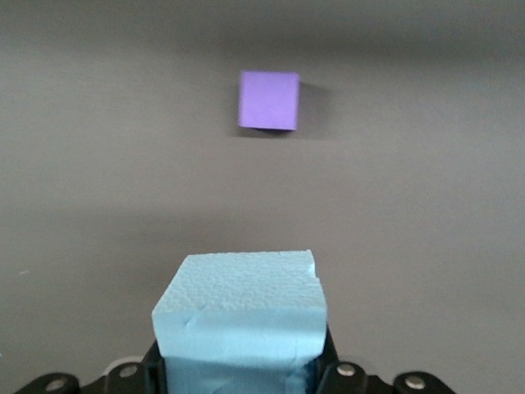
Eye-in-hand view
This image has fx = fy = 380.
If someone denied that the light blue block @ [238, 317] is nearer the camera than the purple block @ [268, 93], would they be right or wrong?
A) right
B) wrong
B)
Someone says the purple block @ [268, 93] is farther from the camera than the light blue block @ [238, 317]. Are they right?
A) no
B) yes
B)
